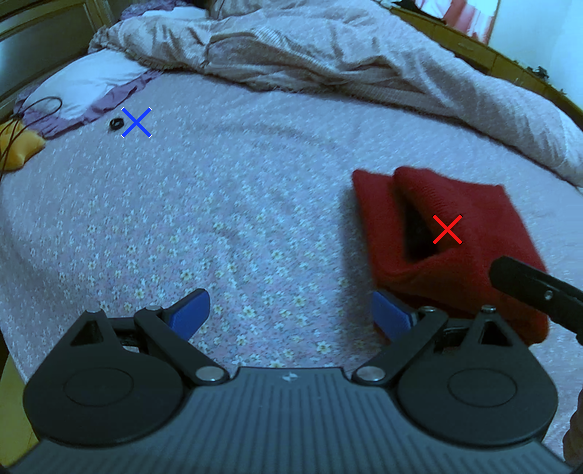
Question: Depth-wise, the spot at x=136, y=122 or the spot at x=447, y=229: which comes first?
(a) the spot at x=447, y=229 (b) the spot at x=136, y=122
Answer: (a)

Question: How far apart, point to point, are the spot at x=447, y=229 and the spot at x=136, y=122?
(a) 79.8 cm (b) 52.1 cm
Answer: (b)

